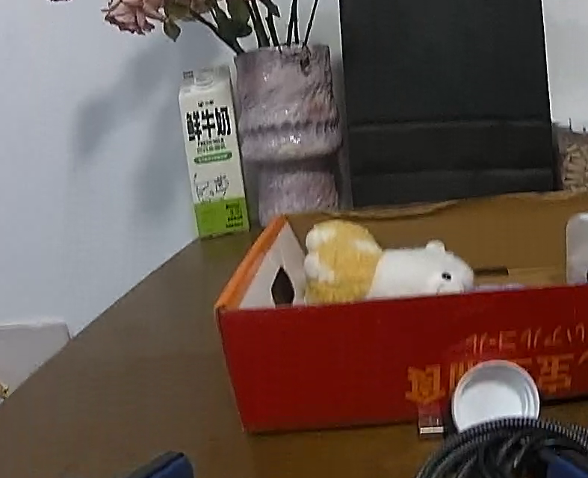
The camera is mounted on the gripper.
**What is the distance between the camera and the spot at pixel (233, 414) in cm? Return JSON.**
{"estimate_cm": 31}

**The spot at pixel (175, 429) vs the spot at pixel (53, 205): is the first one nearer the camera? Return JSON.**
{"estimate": true}

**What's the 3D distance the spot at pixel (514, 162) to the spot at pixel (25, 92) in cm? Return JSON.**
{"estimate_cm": 82}

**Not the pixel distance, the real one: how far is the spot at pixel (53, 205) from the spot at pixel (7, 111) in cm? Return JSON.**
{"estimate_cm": 20}

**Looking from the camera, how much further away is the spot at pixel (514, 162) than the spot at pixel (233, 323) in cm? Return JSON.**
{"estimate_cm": 39}

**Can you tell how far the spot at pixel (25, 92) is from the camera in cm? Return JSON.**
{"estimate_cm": 91}

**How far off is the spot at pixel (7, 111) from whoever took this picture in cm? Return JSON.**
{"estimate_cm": 92}

